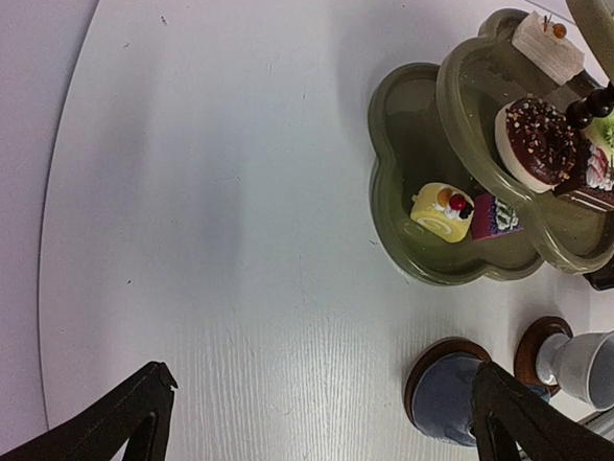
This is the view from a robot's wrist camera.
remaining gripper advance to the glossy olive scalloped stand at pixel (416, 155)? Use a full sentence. In the pointing direction, the distance still to close between the jaws and the glossy olive scalloped stand at pixel (416, 155) is 29.1 cm.
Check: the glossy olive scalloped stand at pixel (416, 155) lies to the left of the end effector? Nope.
